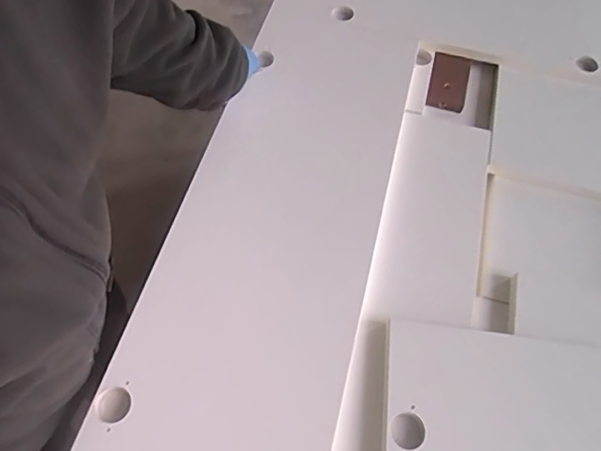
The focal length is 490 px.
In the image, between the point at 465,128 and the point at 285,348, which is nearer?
the point at 285,348

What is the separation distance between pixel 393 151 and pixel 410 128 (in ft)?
0.228

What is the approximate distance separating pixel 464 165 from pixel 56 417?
1.932ft

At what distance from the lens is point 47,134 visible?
26.2 cm

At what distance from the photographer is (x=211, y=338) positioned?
1.959 ft

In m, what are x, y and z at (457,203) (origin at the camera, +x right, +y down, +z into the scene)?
(0.213, -0.029, 0.679)

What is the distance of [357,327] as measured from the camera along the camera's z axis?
561mm

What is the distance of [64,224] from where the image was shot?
0.260 meters

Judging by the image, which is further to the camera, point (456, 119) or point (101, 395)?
point (456, 119)

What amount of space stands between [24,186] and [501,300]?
21.98 inches

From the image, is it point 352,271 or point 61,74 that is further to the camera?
point 352,271

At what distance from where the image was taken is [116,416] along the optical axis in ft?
1.636

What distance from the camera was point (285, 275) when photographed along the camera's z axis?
65.6 cm

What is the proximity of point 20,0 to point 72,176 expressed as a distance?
3.56 inches

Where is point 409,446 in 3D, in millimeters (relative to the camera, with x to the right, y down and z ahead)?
(110, 225, 498)

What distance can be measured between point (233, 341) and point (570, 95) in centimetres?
66.3

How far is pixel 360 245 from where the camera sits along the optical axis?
0.625 meters

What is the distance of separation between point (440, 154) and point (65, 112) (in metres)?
0.543

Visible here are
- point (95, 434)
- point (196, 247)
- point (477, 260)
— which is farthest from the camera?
point (196, 247)

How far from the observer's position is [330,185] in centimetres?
71.9

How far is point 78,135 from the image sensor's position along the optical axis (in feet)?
0.957

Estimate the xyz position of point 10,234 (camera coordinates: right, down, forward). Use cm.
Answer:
(-13.1, 0.4, 21.8)

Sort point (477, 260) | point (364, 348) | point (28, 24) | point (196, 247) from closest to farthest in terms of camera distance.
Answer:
1. point (28, 24)
2. point (364, 348)
3. point (477, 260)
4. point (196, 247)
